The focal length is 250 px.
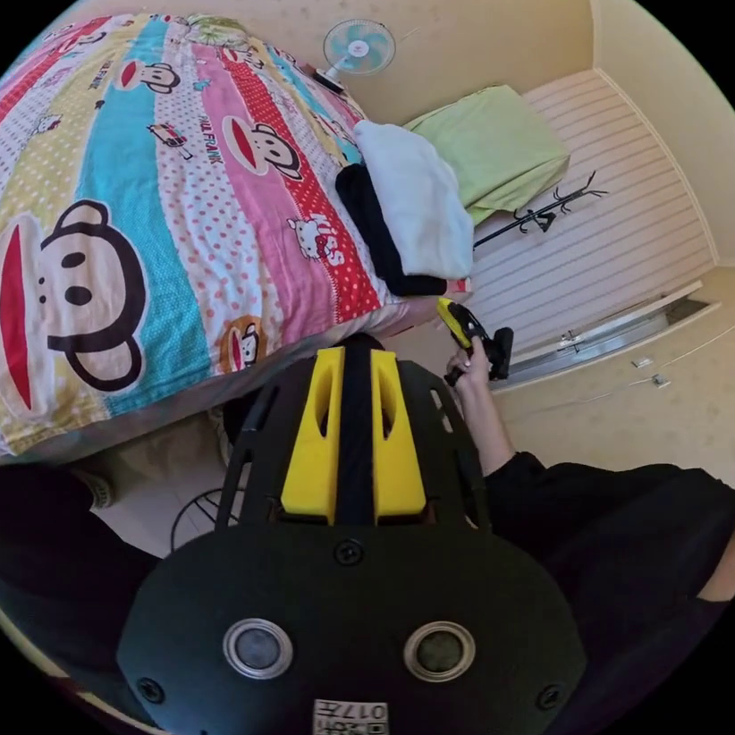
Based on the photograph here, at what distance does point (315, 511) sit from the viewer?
0.06 m

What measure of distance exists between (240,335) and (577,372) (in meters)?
1.87

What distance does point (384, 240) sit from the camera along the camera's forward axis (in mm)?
514

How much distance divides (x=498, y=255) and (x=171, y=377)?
2.76 metres

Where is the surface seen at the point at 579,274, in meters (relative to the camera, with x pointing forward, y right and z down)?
(1.830, 2.075, -0.879)

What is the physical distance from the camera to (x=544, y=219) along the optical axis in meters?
1.72

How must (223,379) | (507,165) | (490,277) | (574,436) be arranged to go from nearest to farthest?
(223,379) < (574,436) < (507,165) < (490,277)

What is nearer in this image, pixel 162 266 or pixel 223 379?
pixel 162 266

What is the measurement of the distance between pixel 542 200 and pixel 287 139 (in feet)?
7.98

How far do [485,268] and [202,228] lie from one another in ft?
8.75

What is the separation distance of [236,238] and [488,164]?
2.36 m

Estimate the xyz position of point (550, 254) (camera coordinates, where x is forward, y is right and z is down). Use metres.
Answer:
(1.922, 1.789, -1.076)

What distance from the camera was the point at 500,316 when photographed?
8.061 feet

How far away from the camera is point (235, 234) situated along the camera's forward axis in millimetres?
290

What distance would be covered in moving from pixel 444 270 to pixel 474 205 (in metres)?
1.84

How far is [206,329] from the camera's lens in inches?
9.71

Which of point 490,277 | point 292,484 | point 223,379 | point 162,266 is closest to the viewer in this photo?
point 292,484

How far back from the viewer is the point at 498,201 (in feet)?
5.80

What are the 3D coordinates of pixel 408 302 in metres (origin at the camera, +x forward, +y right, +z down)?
(0.623, 0.104, -0.164)

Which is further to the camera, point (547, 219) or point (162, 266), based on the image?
point (547, 219)

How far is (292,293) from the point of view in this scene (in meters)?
0.34

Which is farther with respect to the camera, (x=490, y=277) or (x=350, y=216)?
(x=490, y=277)

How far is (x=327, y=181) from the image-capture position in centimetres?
52.8
